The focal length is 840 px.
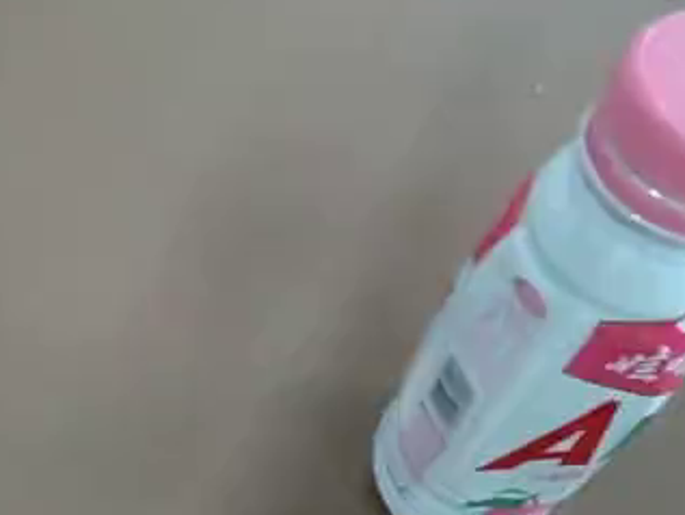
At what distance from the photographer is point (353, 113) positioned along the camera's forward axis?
1.358 ft

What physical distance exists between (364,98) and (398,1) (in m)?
0.077

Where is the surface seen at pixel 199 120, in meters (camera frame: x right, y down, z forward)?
(-0.068, -0.065, 0.398)

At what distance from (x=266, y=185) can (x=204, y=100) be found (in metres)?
0.058

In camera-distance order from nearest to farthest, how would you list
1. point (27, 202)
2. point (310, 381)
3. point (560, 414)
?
point (560, 414) → point (310, 381) → point (27, 202)

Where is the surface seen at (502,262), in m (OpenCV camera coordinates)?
(0.036, 0.001, 0.192)

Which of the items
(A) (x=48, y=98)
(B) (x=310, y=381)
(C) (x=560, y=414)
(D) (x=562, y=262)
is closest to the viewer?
(D) (x=562, y=262)

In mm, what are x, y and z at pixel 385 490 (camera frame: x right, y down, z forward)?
(15, 82, 294)

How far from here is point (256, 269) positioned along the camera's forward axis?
0.356 meters

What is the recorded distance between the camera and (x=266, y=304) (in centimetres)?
34.8

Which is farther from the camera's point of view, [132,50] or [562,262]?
[132,50]

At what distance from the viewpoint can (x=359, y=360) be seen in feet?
1.113

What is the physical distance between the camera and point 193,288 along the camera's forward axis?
13.67 inches

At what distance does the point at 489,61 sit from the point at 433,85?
3.7 centimetres

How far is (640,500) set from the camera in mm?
323

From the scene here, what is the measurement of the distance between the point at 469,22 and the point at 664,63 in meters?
0.320

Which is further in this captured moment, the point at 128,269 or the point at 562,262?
the point at 128,269

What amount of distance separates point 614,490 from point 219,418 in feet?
0.506

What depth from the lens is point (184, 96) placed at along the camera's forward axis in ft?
1.329

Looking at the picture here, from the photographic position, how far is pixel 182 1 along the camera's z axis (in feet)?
1.451

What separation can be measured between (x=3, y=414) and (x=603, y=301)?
0.229m

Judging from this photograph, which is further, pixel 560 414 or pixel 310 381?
pixel 310 381

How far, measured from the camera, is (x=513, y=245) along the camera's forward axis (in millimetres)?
189
